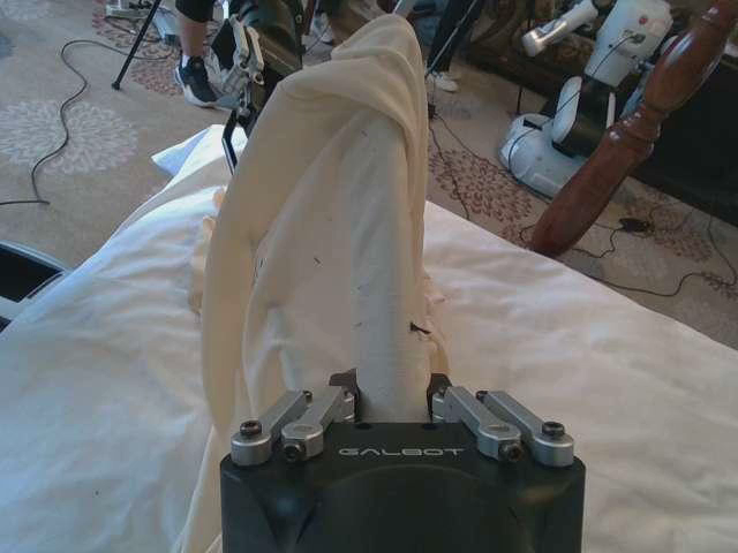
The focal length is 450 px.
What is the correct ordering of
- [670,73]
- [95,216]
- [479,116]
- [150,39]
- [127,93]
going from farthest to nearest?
[479,116]
[150,39]
[127,93]
[95,216]
[670,73]

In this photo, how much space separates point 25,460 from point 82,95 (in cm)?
185.6

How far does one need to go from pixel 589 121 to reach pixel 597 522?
7.088 feet

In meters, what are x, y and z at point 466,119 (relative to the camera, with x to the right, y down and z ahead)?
(0.642, -0.999, 2.809)

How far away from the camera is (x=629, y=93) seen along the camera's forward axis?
2652mm

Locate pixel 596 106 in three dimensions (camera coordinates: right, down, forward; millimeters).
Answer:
(1182, -876, 2270)

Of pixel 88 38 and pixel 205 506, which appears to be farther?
pixel 88 38

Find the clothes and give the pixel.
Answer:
[336, 220]

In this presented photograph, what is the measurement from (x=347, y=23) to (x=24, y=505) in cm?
341.8

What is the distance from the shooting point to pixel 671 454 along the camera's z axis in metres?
0.604

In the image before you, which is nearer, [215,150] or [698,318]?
[215,150]

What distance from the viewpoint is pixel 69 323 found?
507mm

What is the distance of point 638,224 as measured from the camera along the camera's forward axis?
8.522 feet

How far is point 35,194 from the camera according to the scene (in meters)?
1.413

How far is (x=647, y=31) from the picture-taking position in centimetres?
211.1

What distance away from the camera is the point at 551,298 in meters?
0.767

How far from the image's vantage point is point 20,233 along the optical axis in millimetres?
1309

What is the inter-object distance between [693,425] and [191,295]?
0.731 m
